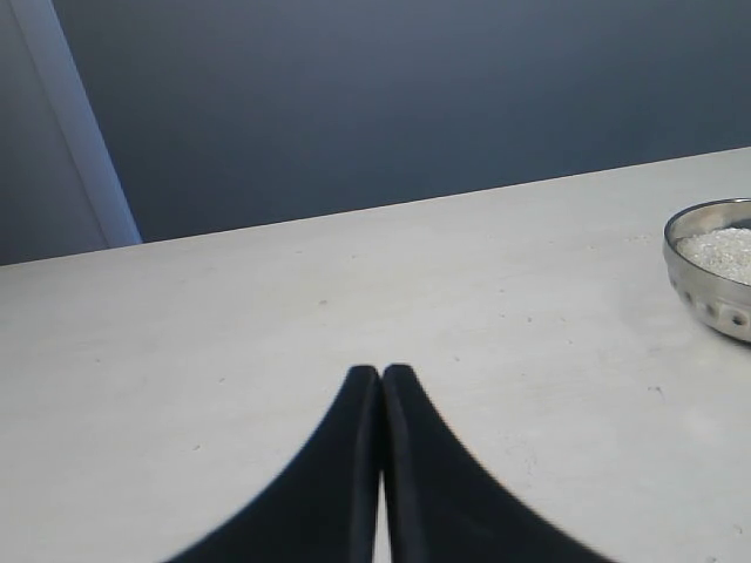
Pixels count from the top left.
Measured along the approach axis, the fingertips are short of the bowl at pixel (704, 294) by 26.5 cm.
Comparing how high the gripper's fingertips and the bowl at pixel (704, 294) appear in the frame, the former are lower.
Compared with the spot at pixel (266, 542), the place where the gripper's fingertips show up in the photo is higher.
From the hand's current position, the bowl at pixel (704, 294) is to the right.
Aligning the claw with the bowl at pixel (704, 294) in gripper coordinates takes 22.6 cm to the right and 9.4 cm down.
